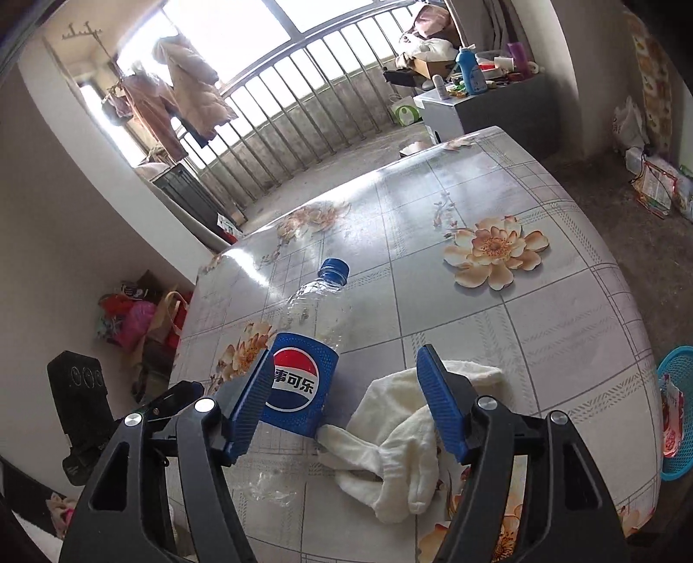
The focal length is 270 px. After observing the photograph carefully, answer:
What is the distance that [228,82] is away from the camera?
5.131 ft

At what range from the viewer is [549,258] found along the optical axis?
0.203m

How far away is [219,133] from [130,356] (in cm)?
191.2

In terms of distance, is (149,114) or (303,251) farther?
(149,114)

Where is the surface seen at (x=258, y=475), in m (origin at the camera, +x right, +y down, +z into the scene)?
(-0.091, 0.199, 0.218)

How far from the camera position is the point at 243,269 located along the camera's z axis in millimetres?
504

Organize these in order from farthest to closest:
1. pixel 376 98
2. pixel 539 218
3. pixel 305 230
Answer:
pixel 376 98 > pixel 305 230 > pixel 539 218

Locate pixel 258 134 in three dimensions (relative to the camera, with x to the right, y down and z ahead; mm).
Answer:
(-745, -1316, 1943)

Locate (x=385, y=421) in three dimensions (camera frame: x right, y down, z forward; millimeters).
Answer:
(34, 112, 199)

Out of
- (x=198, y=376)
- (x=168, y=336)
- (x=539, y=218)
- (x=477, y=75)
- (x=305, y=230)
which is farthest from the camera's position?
(x=168, y=336)

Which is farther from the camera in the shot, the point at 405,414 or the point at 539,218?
the point at 539,218

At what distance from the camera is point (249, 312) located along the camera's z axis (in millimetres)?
403

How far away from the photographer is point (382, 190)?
41.8 centimetres

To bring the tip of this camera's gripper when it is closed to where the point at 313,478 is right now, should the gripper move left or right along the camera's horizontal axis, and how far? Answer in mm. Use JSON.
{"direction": "left", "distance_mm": 29}

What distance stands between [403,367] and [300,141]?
229.6 centimetres

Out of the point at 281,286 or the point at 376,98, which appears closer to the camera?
the point at 281,286

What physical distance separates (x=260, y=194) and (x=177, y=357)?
2.229 m

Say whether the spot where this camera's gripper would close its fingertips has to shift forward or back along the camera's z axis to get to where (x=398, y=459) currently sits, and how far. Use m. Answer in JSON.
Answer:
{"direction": "forward", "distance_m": 0.021}

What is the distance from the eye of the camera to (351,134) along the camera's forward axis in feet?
6.693

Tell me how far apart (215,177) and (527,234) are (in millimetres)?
2606

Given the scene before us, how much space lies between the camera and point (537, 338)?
17.4 centimetres

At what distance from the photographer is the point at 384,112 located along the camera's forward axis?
6.231 feet

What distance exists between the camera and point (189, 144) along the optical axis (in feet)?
6.160

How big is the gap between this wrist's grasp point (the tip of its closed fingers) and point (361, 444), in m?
0.106

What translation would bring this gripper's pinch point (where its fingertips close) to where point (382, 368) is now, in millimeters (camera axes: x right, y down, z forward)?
(34, 39, 107)

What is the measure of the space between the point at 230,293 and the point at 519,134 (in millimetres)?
1185

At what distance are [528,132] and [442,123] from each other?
15.60 inches
